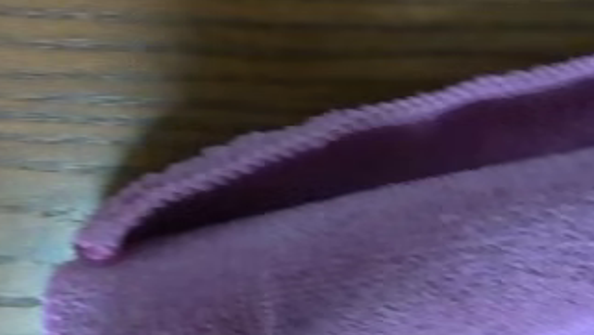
In the actual world, point [457, 322] is how far from point [413, 160] in cm? Format: JSON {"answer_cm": 3.4}
In the actual world, point [128, 180] is how far from point [265, 334] in cm? Format: JSON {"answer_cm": 4.7}
In the actual world, point [217, 74] is how far from point [173, 250] in cm? Format: JSON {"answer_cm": 3.8}
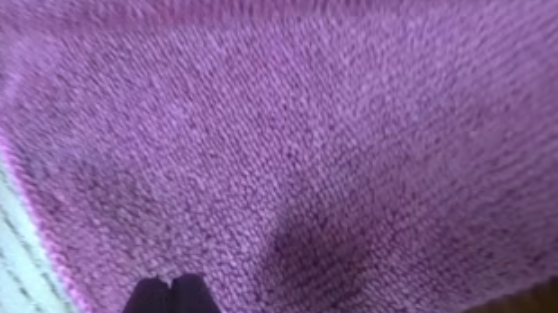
In the actual world, point [179, 49] is how far from point [510, 98] in cm? Format: JSON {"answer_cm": 6.4}
In the actual world, point [193, 285] is how far from point [427, 132] in cm? Format: JSON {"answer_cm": 5.6}
In the actual world, point [62, 125] is how far from point [207, 42] in cm? Format: JSON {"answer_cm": 3.8}
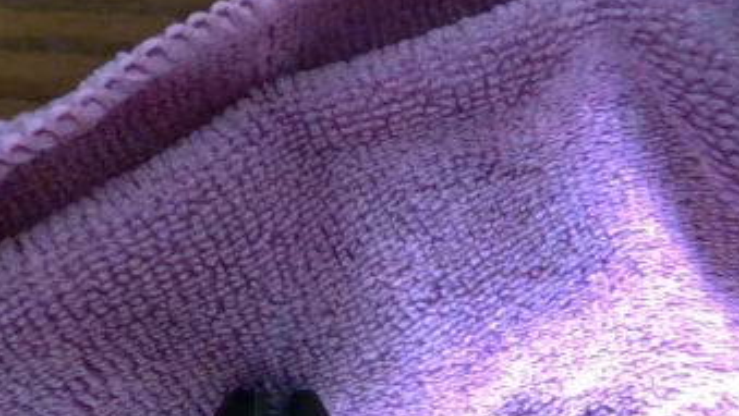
In the actual world, point [641, 75] is how far from point [271, 410] in cm? Format: JSON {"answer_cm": 7.0}
In the actual world, point [570, 83] is how far from point [402, 131] in cm? Format: JSON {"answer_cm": 2.6}
In the actual world, point [277, 88] is how far from point [177, 27] in cm? Format: JSON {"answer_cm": 1.5}
